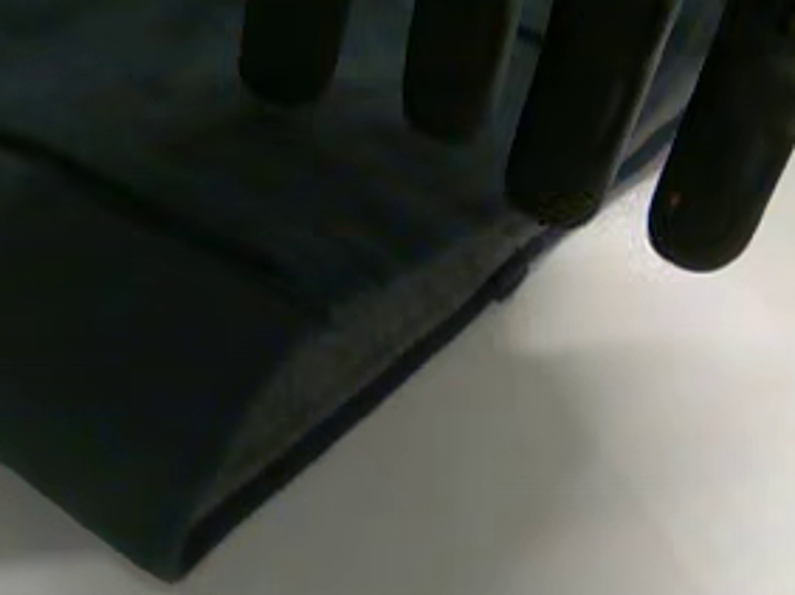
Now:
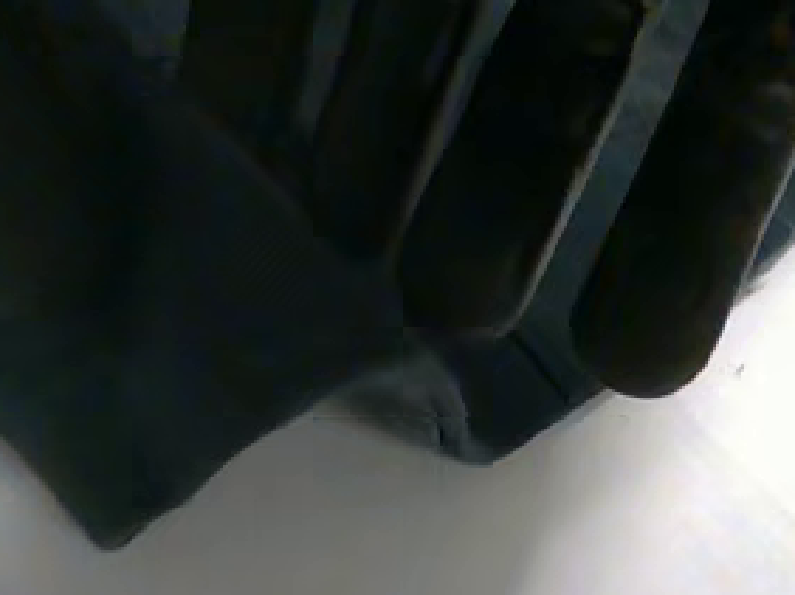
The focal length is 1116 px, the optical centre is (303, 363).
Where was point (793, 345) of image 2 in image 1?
out of view
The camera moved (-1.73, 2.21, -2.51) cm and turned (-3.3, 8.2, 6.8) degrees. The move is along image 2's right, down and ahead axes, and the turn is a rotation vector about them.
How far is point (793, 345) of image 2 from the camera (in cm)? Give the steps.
Match in image 1: out of view, so can't triangulate
Depth ≈ 22.1 cm
